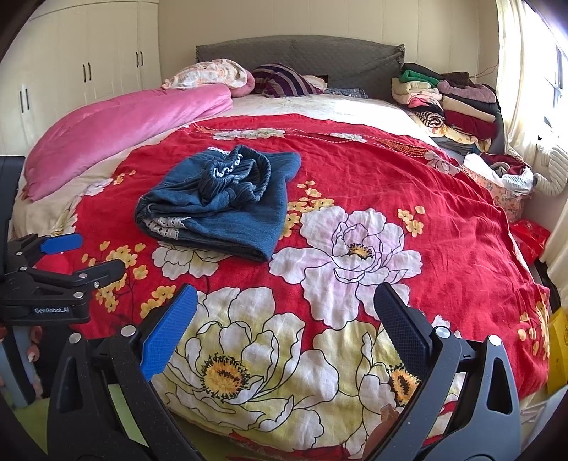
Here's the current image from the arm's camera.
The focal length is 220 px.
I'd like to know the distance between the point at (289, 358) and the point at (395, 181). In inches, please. About 12.8 inches apart.
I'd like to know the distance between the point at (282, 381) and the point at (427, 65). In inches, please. About 104.4 inches apart.
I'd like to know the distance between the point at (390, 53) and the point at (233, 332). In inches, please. About 90.2 inches apart.
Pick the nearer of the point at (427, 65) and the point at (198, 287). The point at (198, 287), I think.
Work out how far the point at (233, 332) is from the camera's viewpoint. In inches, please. Around 6.6 inches.
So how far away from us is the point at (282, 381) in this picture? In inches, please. Close to 5.5 inches.
